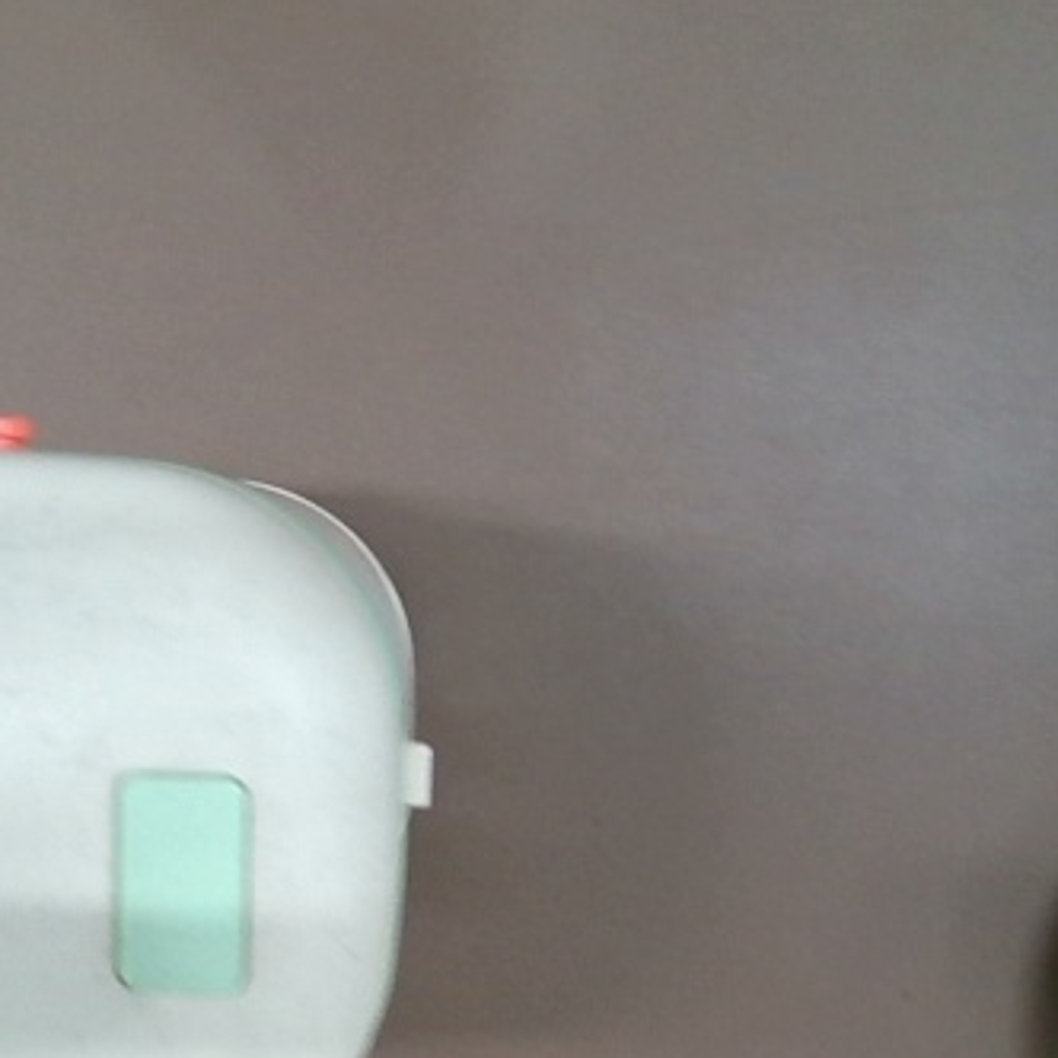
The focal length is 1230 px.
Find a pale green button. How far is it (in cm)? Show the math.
Pixel: (186, 823)
Opposite edges: (183, 772), (183, 992)
Apparent size = 992 − 772 = 220 px
True size ≈ 4.4 cm
Distance from the camera = focal length × true size ÷ apparent size = 1230 × 4.4 ÷ 220 = 24.6 cm
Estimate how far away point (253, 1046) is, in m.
0.248
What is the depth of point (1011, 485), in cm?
39.3
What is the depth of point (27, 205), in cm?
39.3
